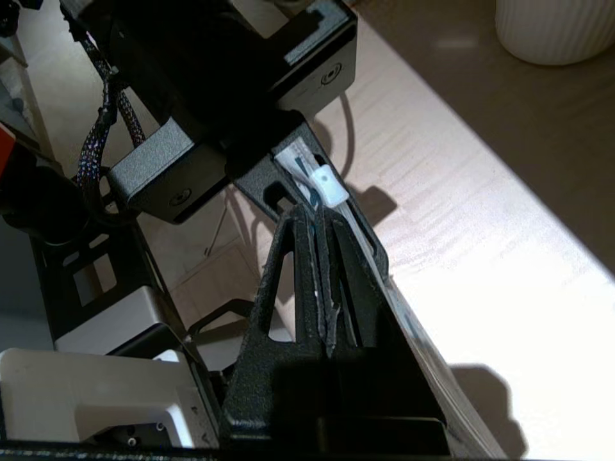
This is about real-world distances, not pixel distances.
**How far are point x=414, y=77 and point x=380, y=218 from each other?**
12.9 centimetres.

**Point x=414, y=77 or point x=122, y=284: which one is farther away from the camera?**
Point x=122, y=284.

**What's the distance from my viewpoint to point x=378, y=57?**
37.6 centimetres.

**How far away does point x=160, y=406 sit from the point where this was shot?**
36.4 centimetres.

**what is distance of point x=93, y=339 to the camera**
46.5 centimetres.

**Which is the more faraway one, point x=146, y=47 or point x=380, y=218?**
Point x=380, y=218.

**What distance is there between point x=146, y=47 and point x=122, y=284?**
39.1 centimetres.

